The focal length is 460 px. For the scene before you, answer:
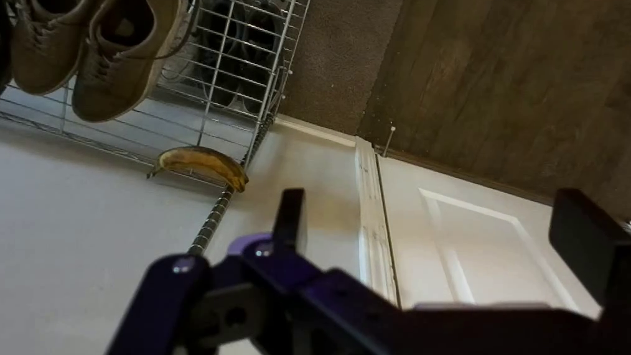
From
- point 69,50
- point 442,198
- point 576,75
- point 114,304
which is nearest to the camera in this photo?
point 114,304

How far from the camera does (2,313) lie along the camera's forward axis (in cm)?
54.6

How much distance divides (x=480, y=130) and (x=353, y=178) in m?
0.559

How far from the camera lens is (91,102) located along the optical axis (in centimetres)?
80.4

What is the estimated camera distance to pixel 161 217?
31.43 inches

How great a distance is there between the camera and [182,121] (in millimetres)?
1210

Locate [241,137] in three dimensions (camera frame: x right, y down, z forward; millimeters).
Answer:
(-196, -107, 1228)

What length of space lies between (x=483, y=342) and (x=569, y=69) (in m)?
1.591

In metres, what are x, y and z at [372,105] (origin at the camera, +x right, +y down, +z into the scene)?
(0.189, -0.239, 1.491)

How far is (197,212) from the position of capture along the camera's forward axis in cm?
84.5

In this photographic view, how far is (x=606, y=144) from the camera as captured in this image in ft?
4.973

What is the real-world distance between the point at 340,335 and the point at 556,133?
165.0 centimetres

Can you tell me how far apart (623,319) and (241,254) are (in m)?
0.083

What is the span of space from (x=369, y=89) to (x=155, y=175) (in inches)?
30.80

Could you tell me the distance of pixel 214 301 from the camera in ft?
0.368

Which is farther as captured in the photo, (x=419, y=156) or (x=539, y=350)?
(x=419, y=156)

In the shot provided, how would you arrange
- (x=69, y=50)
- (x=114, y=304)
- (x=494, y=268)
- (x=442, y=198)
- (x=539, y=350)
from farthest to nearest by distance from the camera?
1. (x=442, y=198)
2. (x=494, y=268)
3. (x=69, y=50)
4. (x=114, y=304)
5. (x=539, y=350)

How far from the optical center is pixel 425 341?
76mm

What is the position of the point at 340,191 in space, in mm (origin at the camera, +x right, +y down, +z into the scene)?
(61, 35, 1117)

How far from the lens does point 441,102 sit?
147.8cm

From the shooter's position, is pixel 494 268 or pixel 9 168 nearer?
pixel 9 168

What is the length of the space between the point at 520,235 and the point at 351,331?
4.205ft

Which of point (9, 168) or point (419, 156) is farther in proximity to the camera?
point (419, 156)
